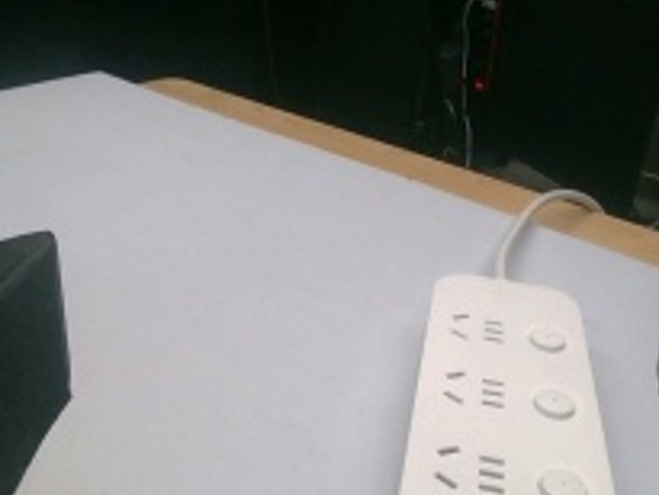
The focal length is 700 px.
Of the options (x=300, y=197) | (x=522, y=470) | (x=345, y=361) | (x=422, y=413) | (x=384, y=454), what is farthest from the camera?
(x=300, y=197)

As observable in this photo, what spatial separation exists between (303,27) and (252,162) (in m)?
1.19

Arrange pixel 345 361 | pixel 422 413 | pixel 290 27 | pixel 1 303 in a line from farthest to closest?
pixel 290 27, pixel 345 361, pixel 422 413, pixel 1 303

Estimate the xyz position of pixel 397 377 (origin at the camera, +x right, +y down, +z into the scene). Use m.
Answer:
(0.030, 0.059, 0.322)

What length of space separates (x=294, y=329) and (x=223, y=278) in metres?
0.06

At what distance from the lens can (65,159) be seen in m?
0.53

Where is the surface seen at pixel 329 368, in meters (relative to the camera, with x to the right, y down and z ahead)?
(-0.001, 0.055, 0.324)

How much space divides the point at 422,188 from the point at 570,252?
0.404 ft

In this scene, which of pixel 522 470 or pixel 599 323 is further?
pixel 599 323

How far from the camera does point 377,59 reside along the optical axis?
174.1 cm

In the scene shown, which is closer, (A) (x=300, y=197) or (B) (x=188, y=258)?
(B) (x=188, y=258)

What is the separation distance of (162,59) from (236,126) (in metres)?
0.77

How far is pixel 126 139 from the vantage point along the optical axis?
0.57 meters

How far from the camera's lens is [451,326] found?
0.31m

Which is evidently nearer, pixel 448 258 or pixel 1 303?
pixel 1 303

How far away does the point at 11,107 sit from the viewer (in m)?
0.63

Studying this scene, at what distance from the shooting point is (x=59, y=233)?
0.42 m

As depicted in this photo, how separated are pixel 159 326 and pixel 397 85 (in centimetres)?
153.2

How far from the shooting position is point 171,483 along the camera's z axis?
25.6cm

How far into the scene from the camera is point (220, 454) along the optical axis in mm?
271

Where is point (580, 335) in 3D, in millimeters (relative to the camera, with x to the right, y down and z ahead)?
(107, 38, 309)

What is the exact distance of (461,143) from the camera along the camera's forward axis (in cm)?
218.8

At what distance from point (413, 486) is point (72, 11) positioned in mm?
1080
